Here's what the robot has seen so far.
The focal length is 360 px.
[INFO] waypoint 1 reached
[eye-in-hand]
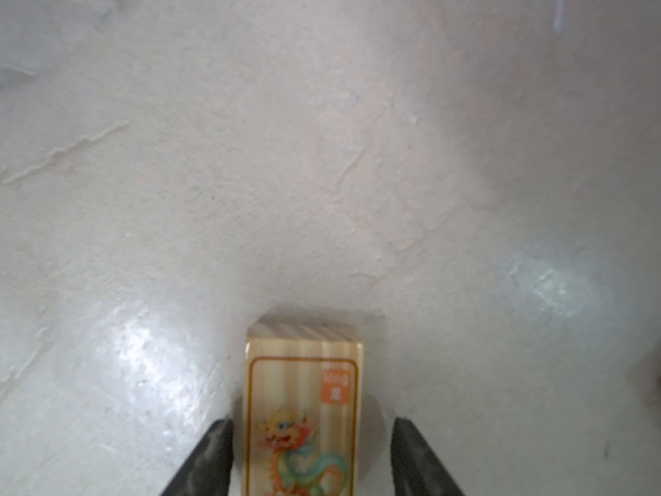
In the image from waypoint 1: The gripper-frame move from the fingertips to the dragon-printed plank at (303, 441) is 1 millimeter to the left, 10 millimeters up and 6 millimeters back.
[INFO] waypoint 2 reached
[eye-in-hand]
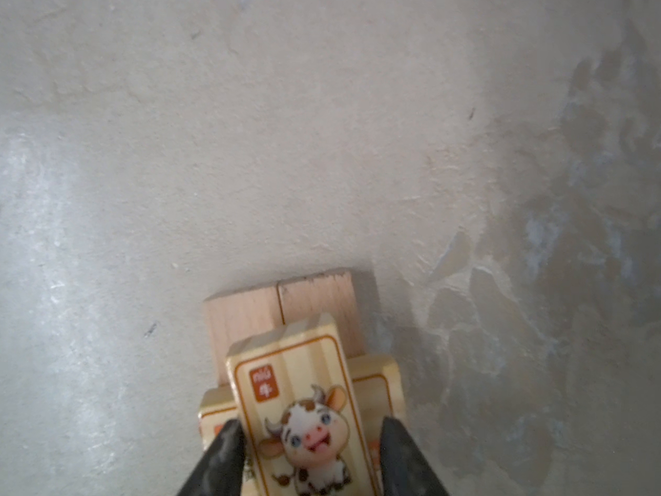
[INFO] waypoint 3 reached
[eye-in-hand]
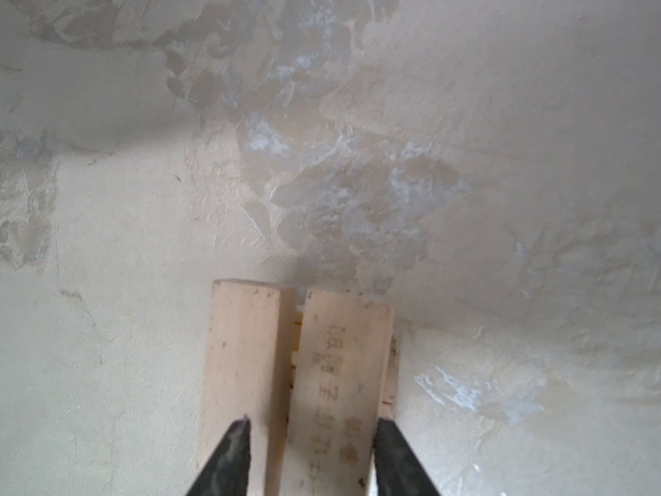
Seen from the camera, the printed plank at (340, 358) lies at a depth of 99 millimeters.
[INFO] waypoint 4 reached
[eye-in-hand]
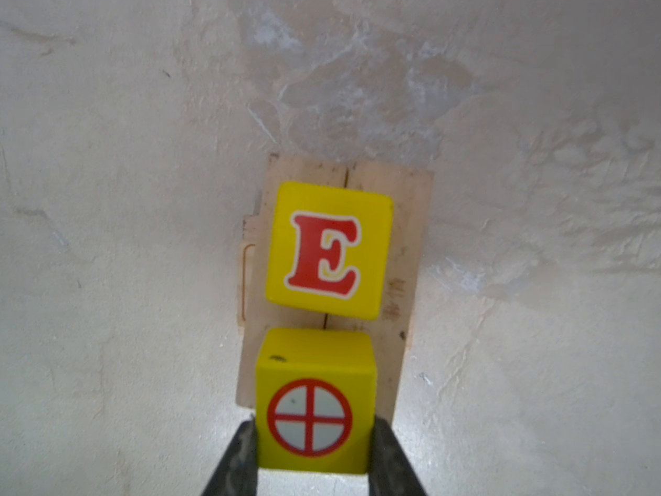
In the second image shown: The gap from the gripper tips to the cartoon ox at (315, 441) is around 8 millimeters.
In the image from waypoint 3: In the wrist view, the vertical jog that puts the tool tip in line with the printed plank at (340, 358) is 16 millimeters up.
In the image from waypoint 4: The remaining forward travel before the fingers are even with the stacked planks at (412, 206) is 35 millimeters.
